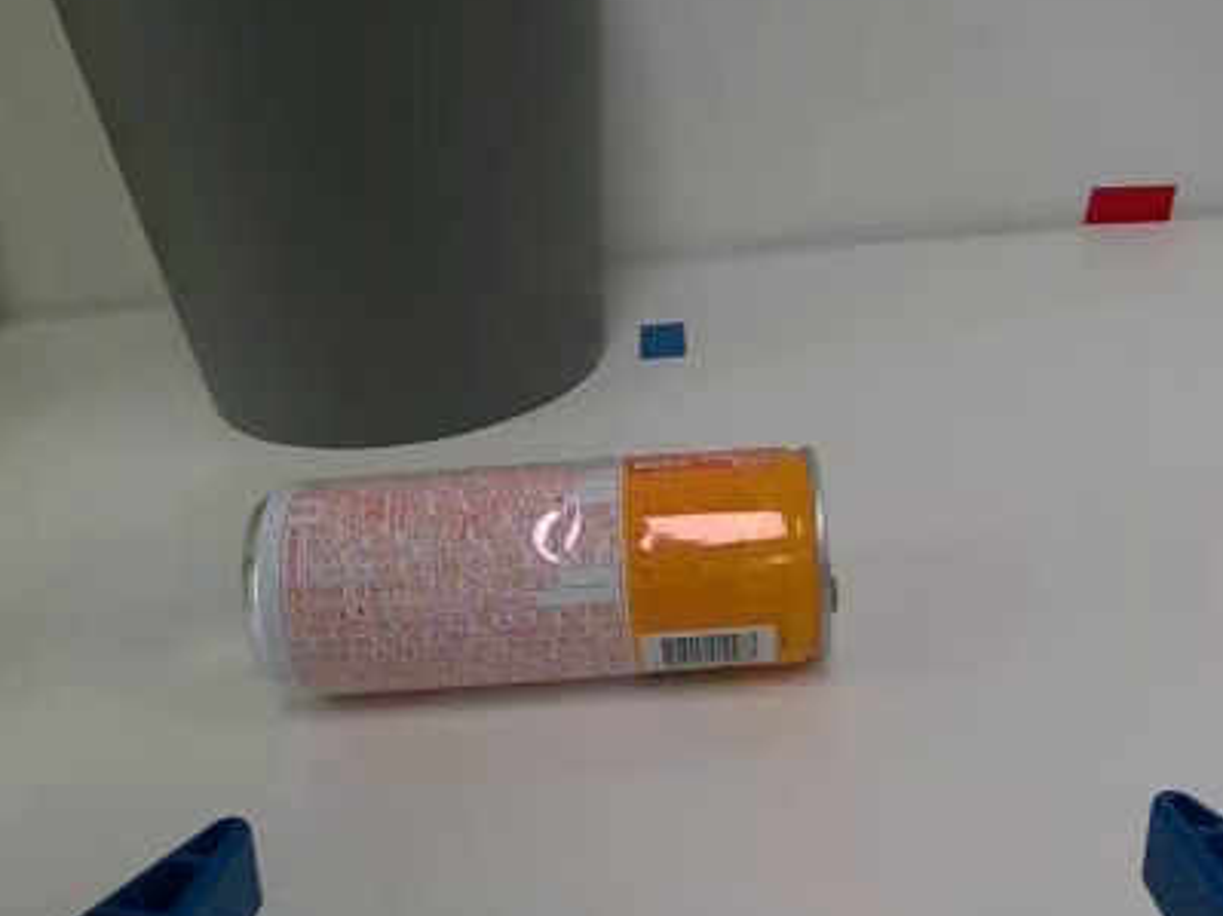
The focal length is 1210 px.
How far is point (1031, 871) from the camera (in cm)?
23.7
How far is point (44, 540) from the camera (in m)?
0.379
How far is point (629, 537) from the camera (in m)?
0.271
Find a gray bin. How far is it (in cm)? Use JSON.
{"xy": [338, 10], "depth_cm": 34.4}
